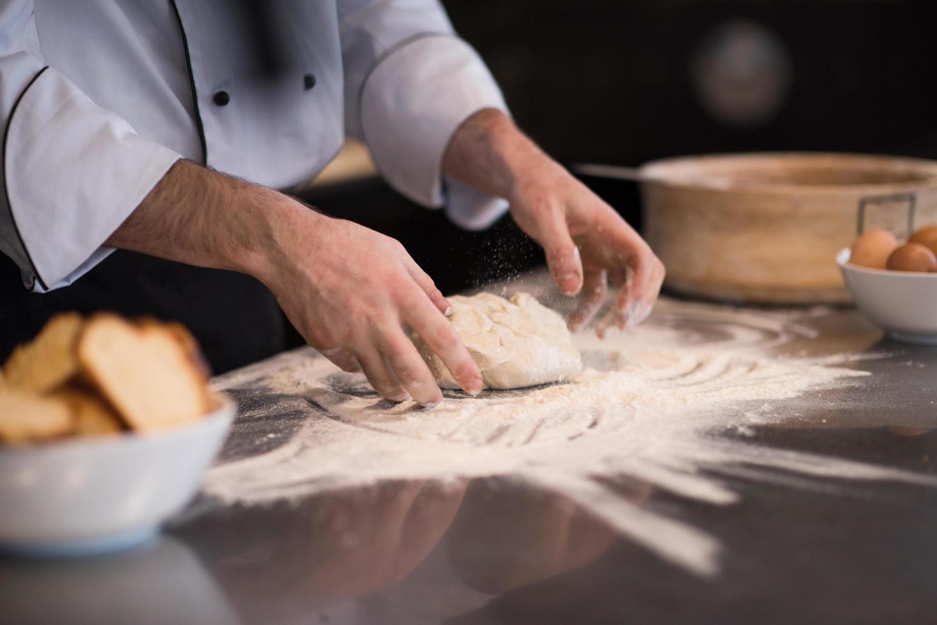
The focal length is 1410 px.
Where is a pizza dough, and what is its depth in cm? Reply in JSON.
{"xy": [509, 342], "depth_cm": 116.9}
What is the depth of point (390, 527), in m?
0.890
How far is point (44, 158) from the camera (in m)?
1.045
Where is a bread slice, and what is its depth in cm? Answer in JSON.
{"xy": [143, 372], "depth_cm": 81.7}
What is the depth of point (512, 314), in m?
1.228
